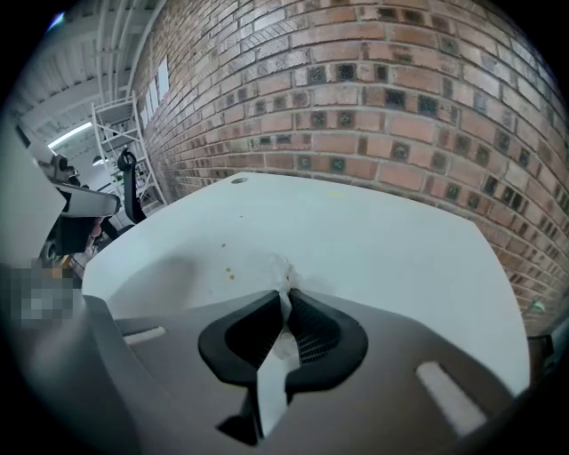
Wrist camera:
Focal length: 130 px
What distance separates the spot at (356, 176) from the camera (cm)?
Approximately 32.8 centimetres

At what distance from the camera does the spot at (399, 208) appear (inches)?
Approximately 9.2 inches

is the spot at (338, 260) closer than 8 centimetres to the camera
No

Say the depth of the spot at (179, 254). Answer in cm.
Approximately 16.6 centimetres

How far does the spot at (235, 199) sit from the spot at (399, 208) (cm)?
Approximately 36.9 centimetres

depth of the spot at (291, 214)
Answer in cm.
Approximately 23.3 centimetres

